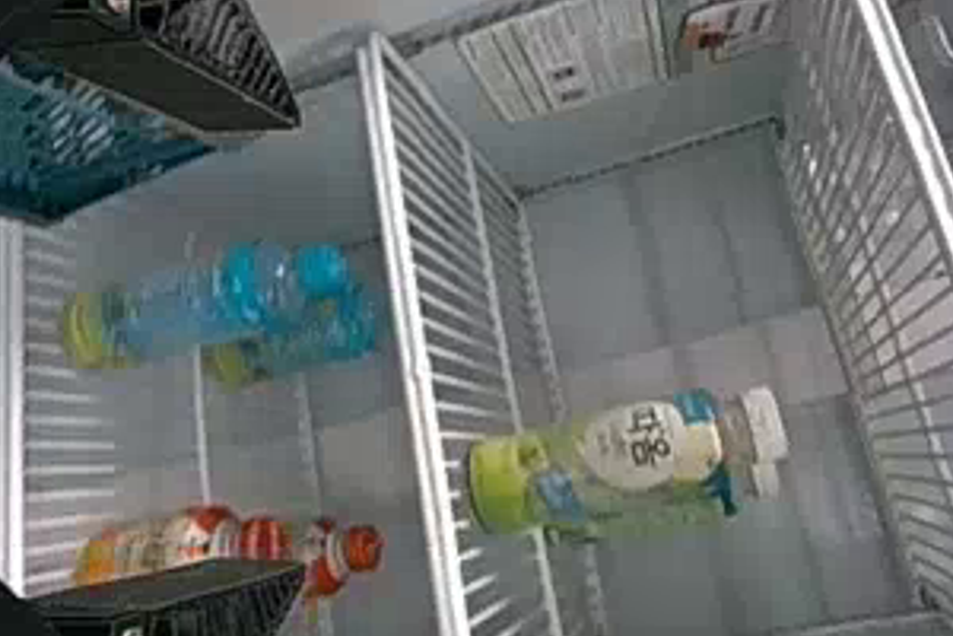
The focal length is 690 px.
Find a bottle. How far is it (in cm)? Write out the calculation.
Position in the image: (195, 306)
Opposite edges: (65, 333), (347, 267)
Span in the image = sqrt((347 - 65)**2 + (333 - 267)**2) = 290 px
Physical span ~ 20.6 cm
Distance from the camera = focal length * physical span / span in the image = 690 * 20.6 / 290 = 49.0 cm
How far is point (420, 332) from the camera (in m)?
0.38
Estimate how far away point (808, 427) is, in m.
0.64
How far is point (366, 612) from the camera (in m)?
0.71
